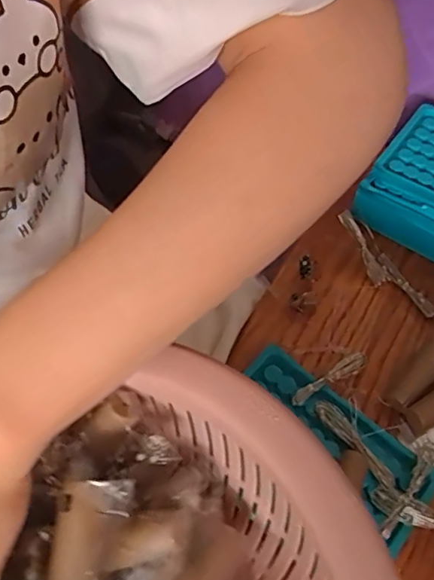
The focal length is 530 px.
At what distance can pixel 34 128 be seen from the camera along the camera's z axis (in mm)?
229

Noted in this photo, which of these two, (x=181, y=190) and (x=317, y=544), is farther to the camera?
(x=181, y=190)

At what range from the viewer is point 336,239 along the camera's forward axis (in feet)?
1.356

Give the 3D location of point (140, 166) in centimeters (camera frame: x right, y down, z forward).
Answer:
(-7.7, -12.5, 54.4)

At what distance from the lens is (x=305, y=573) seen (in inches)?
8.36

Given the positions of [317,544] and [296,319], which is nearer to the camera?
[317,544]

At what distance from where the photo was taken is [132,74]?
0.790 ft

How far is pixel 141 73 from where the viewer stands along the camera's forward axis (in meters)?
0.230

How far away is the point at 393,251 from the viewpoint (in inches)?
16.56

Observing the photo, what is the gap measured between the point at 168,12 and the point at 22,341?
13.1 centimetres

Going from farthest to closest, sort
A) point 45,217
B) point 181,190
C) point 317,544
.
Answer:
point 45,217 → point 181,190 → point 317,544

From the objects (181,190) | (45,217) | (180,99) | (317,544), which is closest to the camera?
(317,544)

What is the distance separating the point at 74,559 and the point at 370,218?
1.072ft

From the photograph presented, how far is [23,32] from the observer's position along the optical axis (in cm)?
19.5

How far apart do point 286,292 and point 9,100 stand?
0.239m

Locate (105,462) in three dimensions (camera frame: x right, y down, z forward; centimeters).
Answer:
(-5.0, 7.8, 24.5)

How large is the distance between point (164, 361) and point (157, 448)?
38mm

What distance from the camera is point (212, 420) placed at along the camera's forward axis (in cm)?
22.6

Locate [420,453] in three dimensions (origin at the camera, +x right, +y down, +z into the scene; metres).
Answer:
(0.123, 0.099, 0.318)

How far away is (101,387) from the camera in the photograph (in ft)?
0.639

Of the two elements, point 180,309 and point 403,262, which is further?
point 403,262

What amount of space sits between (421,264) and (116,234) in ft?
0.944

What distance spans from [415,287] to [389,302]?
0.074 feet
